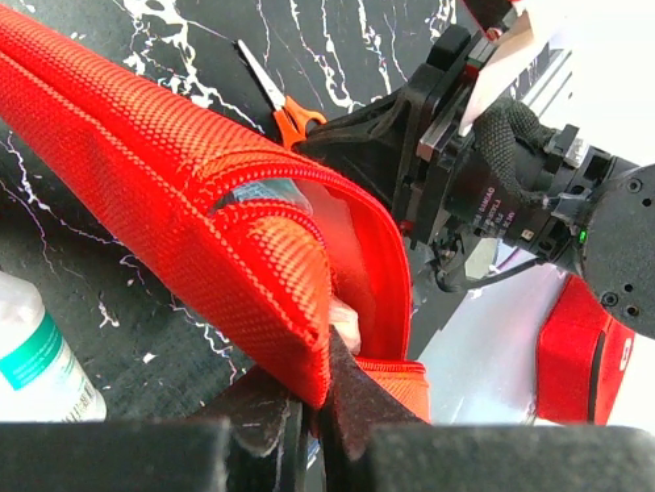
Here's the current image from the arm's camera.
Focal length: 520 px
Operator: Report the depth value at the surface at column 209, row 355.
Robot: about 29.7 cm
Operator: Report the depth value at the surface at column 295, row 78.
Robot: about 31.5 cm
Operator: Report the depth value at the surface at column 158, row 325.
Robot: about 26.6 cm
